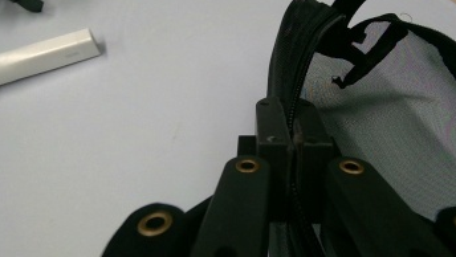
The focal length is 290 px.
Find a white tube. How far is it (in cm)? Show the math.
Pixel: (1, 68)
Edges: (32, 45), (39, 72)
Size in the image = √((39 − 32)² + (72 − 45)²) = 28 px
Actual size ≈ 2.3 cm
Depth = focal length × actual size ÷ size in the image = 290 × 2.3 ÷ 28 = 23.8 cm
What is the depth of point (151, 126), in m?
0.218
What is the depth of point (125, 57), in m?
0.260
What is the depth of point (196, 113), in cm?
22.5
